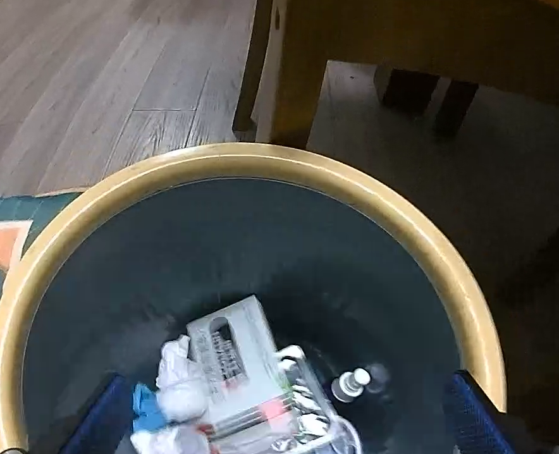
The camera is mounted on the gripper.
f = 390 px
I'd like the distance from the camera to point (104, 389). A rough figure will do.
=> 9 cm
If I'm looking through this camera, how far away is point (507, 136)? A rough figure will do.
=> 70 cm
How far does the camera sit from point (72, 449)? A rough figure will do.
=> 7 cm
